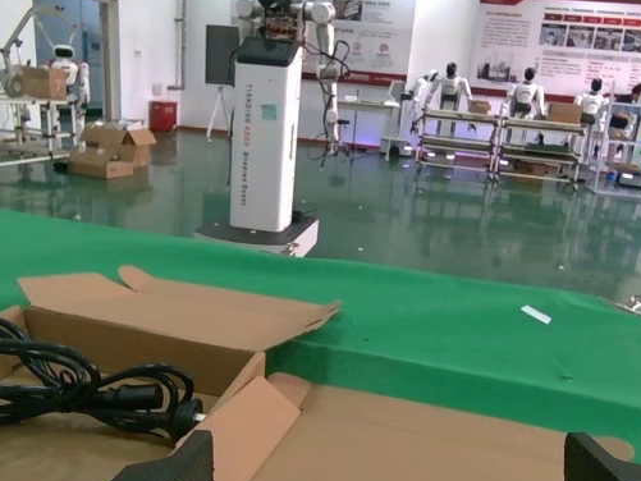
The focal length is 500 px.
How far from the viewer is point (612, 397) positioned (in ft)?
1.510

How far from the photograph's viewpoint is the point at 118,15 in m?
5.850

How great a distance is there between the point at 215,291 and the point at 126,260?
0.178 meters

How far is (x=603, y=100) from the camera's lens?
561.3cm

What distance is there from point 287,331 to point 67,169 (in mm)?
5094

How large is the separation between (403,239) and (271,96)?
1.547 metres

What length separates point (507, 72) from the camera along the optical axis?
5974 mm

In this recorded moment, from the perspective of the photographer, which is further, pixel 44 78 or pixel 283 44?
pixel 44 78

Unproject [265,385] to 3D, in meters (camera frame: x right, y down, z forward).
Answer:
(-0.044, 0.117, 0.408)

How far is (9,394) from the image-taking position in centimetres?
38.6

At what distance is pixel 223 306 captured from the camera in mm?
618

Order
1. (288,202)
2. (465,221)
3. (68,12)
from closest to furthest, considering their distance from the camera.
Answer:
(288,202) < (465,221) < (68,12)

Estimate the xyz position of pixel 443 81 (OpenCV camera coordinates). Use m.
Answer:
(1.483, -1.924, 5.949)

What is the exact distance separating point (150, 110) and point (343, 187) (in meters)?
3.108

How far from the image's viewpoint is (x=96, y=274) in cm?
64.2

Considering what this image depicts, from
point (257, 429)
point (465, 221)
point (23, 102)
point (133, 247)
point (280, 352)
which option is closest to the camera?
point (257, 429)

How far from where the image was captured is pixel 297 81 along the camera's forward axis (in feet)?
8.376

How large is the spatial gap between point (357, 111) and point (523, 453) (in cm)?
620.9

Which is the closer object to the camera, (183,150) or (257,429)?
(257,429)

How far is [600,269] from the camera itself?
3259 millimetres

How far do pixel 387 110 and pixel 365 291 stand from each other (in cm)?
585.5

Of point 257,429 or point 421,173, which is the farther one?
point 421,173

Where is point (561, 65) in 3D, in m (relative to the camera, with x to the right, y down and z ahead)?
(2.905, -2.113, 5.841)
